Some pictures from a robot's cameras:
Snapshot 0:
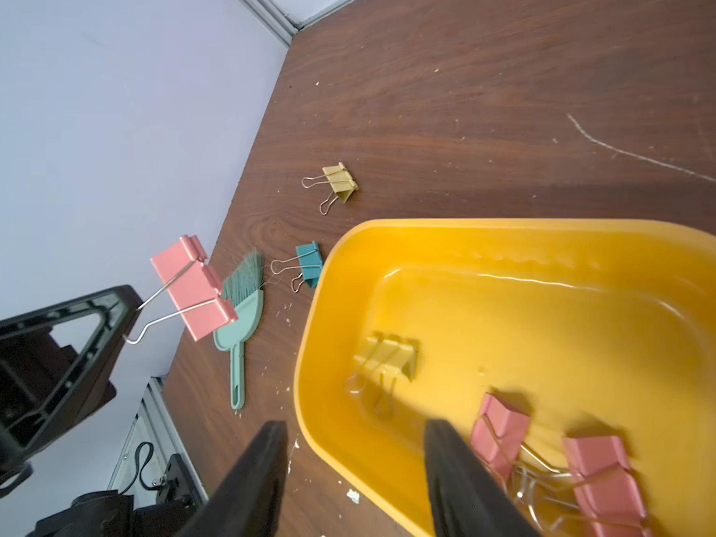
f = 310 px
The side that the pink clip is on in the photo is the right.
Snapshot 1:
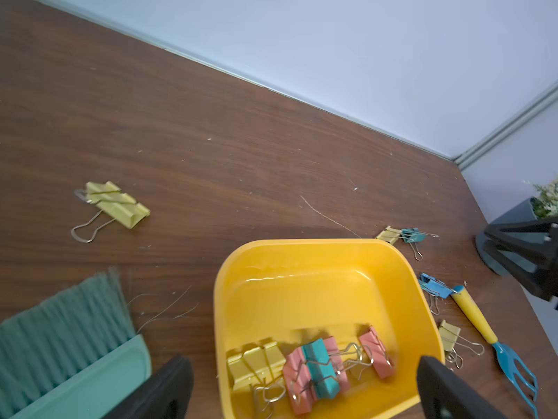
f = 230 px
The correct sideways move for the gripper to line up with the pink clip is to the right.
